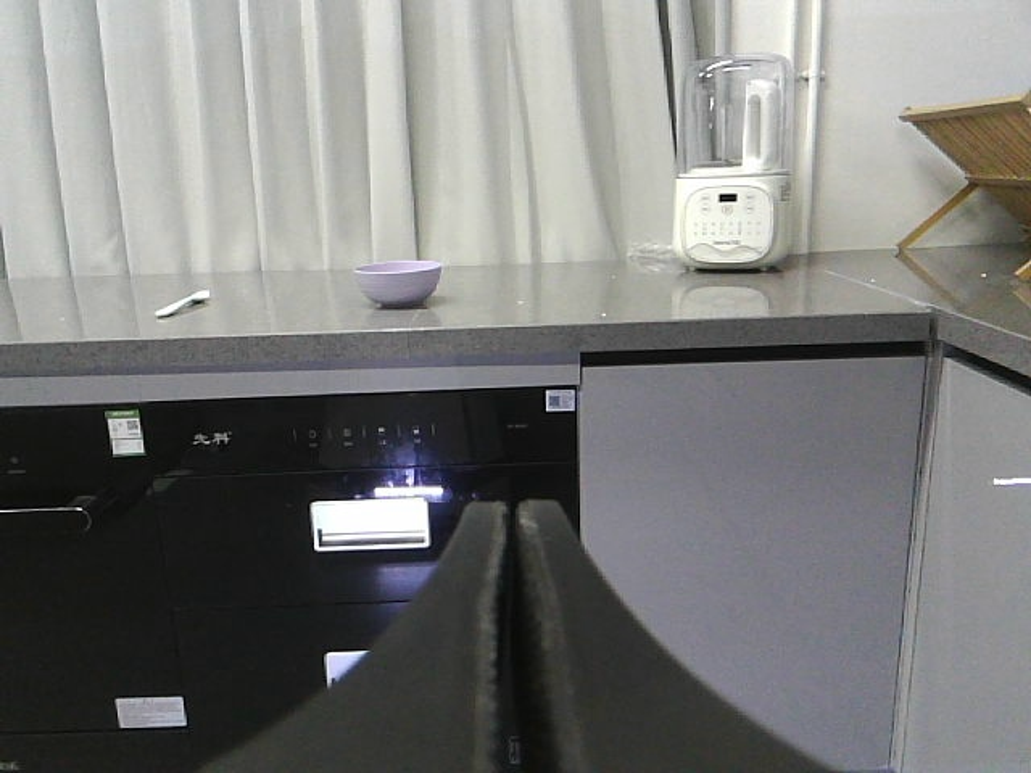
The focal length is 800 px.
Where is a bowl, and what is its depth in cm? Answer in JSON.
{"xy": [395, 282], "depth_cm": 114.9}
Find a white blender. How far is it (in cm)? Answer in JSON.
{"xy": [732, 224], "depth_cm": 137.2}
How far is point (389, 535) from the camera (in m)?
1.133
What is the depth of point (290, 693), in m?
1.195
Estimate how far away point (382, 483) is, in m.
1.113
